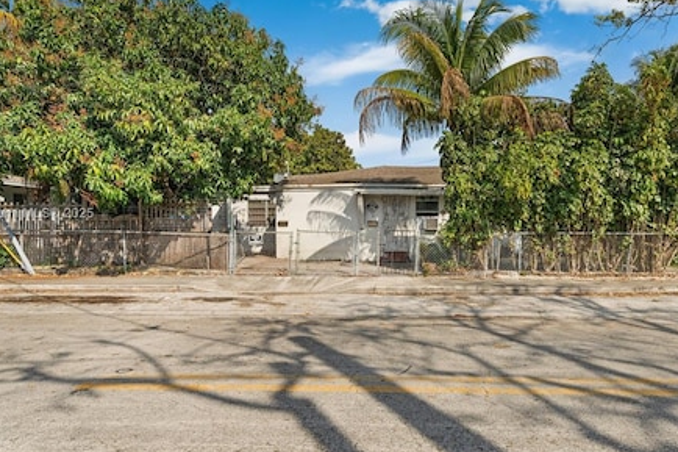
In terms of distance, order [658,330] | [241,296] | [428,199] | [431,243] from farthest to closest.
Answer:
[428,199] > [431,243] > [241,296] > [658,330]

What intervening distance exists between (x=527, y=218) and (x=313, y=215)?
8165 millimetres

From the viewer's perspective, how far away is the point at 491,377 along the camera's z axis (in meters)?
5.41

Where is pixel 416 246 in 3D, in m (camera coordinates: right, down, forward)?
(2.06, 0.53, 14.59)

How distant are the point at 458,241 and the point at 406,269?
212 cm

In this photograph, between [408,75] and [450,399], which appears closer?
[450,399]

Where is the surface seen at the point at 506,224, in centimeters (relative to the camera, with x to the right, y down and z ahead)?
(432, -4, 1398)

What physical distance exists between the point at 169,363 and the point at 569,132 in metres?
11.6

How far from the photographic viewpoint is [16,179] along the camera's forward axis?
24031 millimetres

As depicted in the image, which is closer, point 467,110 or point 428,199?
point 467,110

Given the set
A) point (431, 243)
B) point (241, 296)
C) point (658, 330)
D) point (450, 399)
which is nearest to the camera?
point (450, 399)

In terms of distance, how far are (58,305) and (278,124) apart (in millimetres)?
7775

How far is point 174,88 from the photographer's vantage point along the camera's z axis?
13.2 m

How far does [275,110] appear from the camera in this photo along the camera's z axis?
1588 cm

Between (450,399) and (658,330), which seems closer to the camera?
(450,399)

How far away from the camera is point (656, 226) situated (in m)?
13.6

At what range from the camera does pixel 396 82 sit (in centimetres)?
1636

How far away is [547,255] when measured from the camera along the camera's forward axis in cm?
1402

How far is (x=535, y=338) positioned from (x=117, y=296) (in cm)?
898

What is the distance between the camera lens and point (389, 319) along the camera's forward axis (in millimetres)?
9051

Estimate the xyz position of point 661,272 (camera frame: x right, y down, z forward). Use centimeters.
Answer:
(836, 122, 1375)

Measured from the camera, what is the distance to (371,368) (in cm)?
587

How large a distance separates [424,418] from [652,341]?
4297 millimetres
